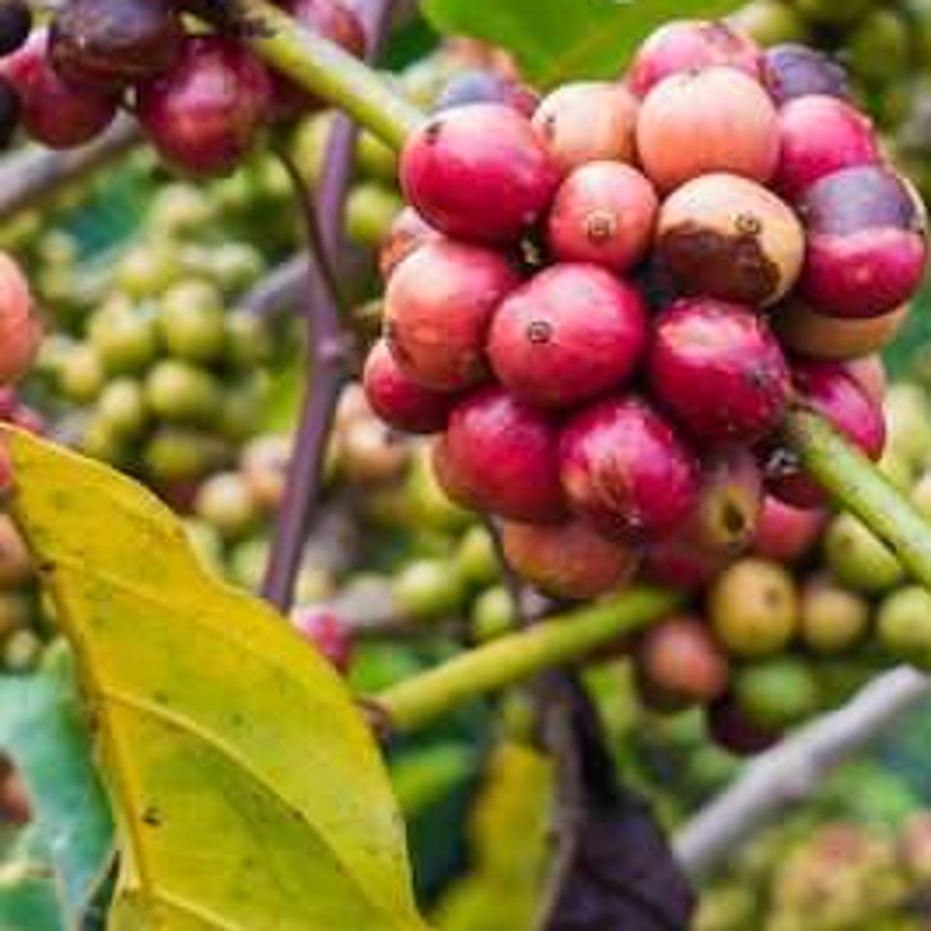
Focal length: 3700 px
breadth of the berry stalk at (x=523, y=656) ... 0.5 cm
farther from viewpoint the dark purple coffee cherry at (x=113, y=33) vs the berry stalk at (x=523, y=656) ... The berry stalk
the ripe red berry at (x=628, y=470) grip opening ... 1.4 cm
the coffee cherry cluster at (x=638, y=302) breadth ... 4.8 cm
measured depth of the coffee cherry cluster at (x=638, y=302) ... 32.8 cm
